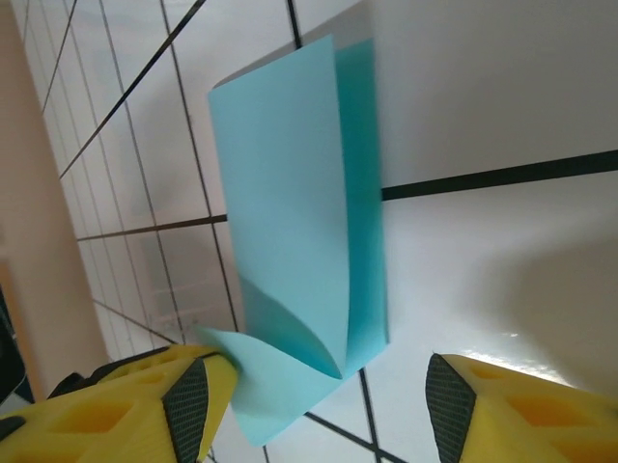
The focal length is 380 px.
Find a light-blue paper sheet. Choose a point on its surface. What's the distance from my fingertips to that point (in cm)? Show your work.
Where the fingertips would meet: at (317, 376), depth ≈ 9.3 cm
Light-blue paper sheet: at (294, 122), depth ≈ 13.7 cm
Ahead = object depth - fingertip depth = 13.7 - 9.3 = 4.4 cm
Right of the fingertips ≈ -0.7 cm
Down from the fingertips ≈ -7.5 cm
Distance = √(ahead² + right² + down²) = √(4.4² + (-0.7)² + (-7.5)²) = 8.7 cm
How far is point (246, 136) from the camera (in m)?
0.161
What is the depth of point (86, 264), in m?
0.591
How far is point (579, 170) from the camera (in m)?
0.079
